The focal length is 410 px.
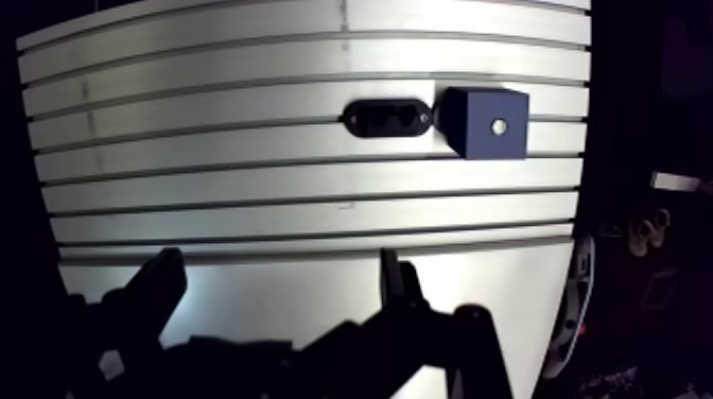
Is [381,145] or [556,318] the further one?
[556,318]

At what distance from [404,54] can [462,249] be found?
0.268 meters

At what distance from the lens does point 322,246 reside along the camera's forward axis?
0.536m

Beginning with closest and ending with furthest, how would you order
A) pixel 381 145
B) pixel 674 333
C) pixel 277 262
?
1. pixel 381 145
2. pixel 277 262
3. pixel 674 333

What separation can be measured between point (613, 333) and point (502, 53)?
7.235ft

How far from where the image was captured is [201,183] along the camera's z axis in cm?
49.3

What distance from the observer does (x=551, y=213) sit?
0.534 m

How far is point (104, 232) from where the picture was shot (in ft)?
1.674

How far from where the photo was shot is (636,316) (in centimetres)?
191.0

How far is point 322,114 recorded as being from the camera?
469 millimetres

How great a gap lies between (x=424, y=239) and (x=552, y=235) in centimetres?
19.8

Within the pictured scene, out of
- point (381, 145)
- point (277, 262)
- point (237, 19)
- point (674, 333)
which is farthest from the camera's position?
point (674, 333)

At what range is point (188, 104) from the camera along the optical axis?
1.492 ft

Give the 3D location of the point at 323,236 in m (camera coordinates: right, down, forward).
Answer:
(-0.038, 0.034, 0.532)

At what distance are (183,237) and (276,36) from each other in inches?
11.33

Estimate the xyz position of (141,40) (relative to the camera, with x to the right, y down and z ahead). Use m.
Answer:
(-0.258, -0.208, 0.419)

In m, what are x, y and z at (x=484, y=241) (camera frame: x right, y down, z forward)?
(0.184, 0.043, 0.545)

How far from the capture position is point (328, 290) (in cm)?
54.7

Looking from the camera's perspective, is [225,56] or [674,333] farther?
[674,333]

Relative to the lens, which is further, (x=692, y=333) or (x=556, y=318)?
(x=692, y=333)

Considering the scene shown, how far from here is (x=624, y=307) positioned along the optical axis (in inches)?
73.58

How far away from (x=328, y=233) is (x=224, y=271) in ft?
0.492

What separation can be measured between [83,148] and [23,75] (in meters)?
0.154
